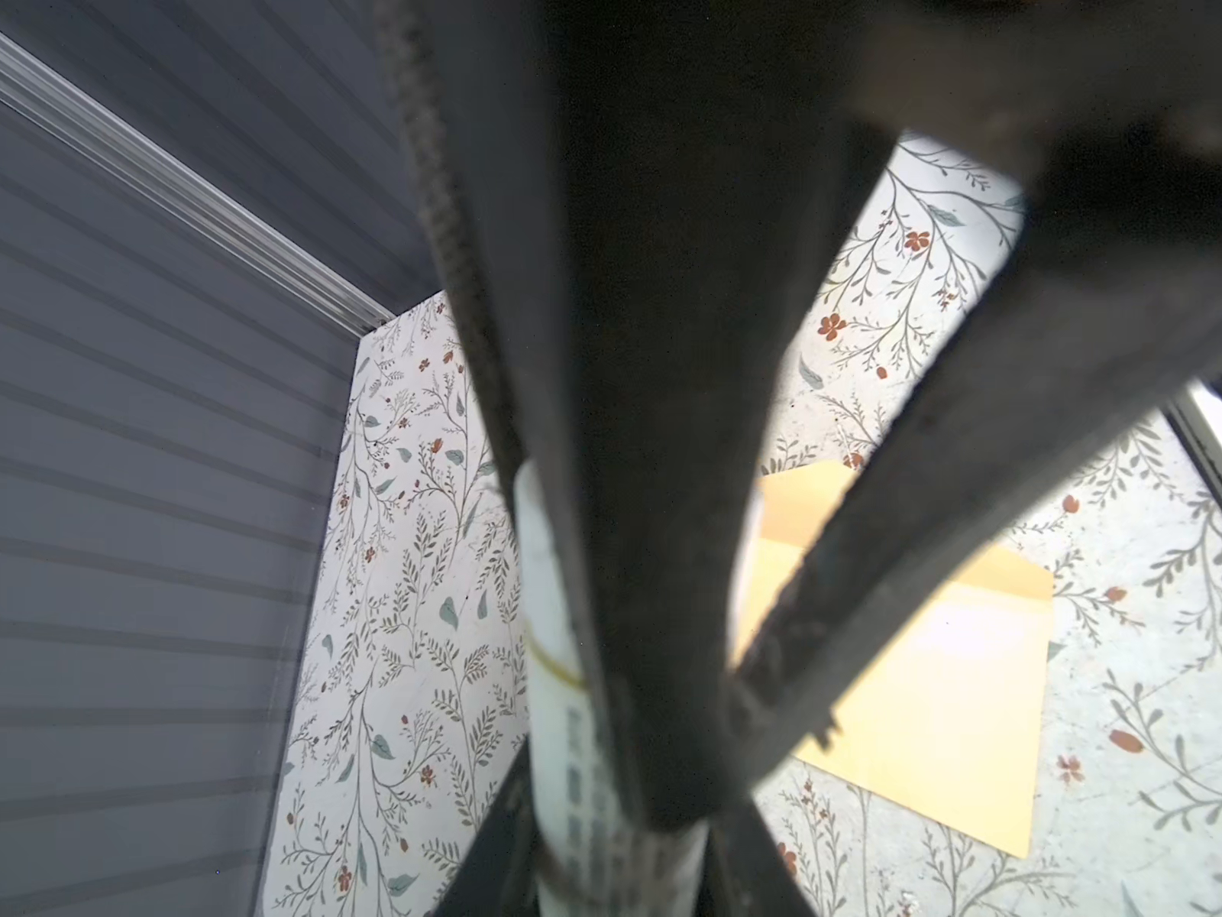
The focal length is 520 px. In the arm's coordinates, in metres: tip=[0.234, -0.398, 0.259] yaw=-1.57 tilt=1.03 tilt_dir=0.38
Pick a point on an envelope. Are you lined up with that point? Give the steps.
Envelope: at (935, 740)
Where the gripper would land, going straight down: (614, 756)
Error right in the picture ≈ 0.042 m
Error up in the picture ≈ -0.002 m
Picture right, in the arm's axes = (cos(yaw), sin(yaw)) = (cos(-1.57), sin(-1.57)) = (0.001, -1.000)
Picture up, in the arm's axes = (-sin(yaw), cos(yaw)) = (1.000, 0.001)
Move = error right × picture right + error up × picture up = 0.042 × (0.001, -1.000) + (-0.002) × (1.000, 0.001) = (-0.002, -0.042) m
Goal = tip + move = (0.234, -0.398) + (-0.002, -0.042) = (0.232, -0.440) m
Distance to move = √((-0.002)² + (-0.042)²) = 0.042 m
Lined up (within 0.02 m)? 0.042 ≥ 0.02, so no
